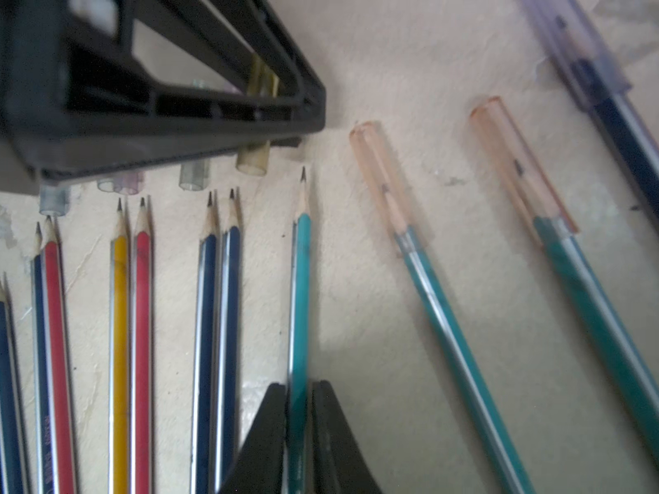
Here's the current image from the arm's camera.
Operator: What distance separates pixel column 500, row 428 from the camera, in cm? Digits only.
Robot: 9.0
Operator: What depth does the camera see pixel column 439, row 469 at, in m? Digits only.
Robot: 0.093
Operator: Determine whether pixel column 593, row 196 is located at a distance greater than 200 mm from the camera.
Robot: nope
